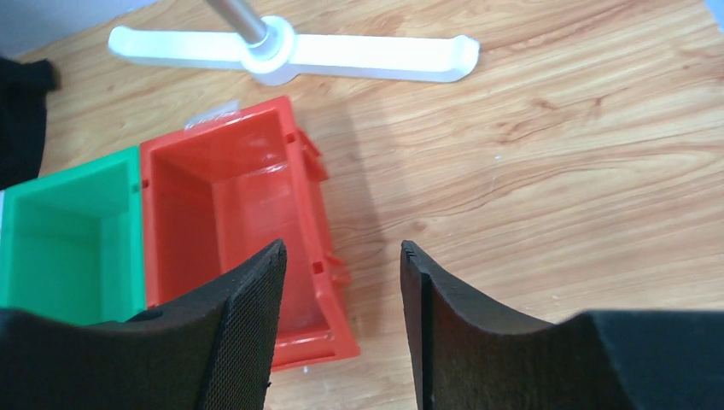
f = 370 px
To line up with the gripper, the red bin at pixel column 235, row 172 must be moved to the right in this image.
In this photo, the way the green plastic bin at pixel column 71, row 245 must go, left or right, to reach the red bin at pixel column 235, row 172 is right.
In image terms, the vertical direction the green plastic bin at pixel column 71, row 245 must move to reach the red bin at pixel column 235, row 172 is up.
